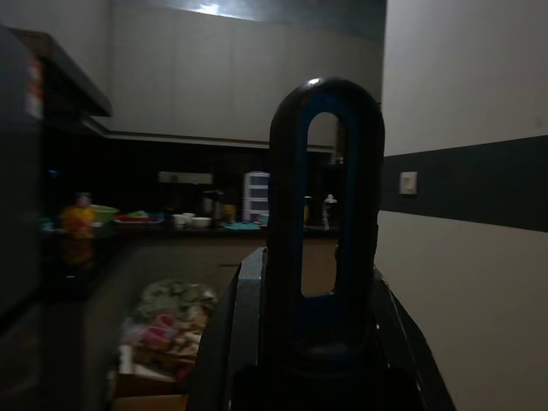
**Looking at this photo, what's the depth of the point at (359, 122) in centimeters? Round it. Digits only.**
7

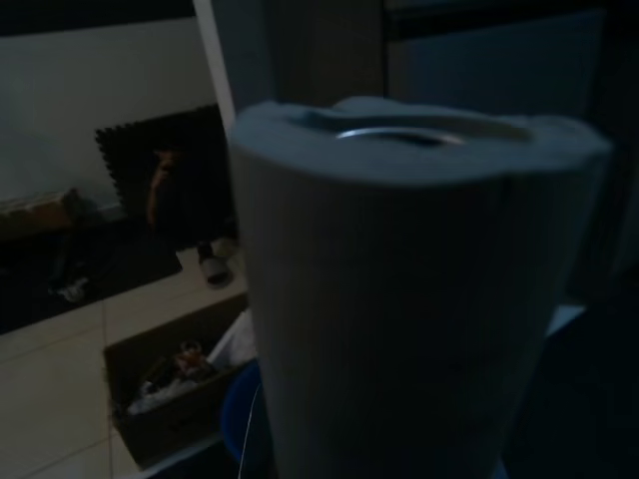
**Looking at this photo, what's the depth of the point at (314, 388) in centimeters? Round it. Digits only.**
7

